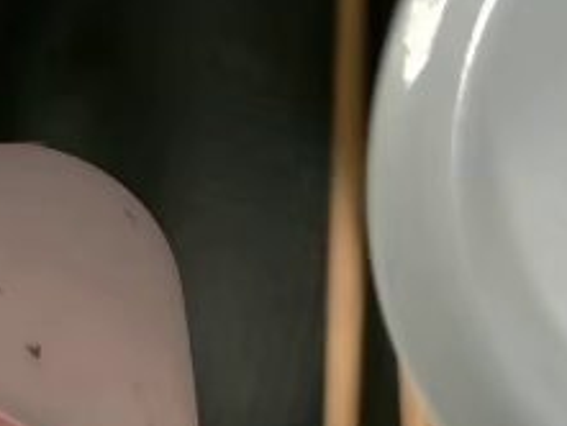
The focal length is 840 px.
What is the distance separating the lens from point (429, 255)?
0.542 ft

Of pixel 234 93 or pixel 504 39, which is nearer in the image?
pixel 504 39

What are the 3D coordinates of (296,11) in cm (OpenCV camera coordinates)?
(0.2, -4.0, 16.8)

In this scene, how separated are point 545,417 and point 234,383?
7.2cm

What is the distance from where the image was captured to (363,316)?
0.185 m

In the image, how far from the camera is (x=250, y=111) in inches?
7.04

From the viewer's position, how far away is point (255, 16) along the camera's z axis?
0.561 ft

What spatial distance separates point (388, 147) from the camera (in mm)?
154

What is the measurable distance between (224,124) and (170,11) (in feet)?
0.088

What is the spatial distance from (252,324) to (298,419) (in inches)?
1.04

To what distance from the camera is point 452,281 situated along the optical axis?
168mm

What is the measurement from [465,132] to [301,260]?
4.8 centimetres

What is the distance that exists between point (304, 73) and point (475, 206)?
0.142 ft

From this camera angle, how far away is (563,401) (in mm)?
174

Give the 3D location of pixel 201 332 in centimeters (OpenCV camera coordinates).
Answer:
(-2.1, 2.9, 20.4)

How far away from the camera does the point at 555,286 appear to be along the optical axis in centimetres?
16.8

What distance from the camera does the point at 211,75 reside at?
0.588 feet

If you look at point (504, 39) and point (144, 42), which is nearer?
point (504, 39)

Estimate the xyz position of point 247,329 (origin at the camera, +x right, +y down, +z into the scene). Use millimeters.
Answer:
(-9, 28, 199)
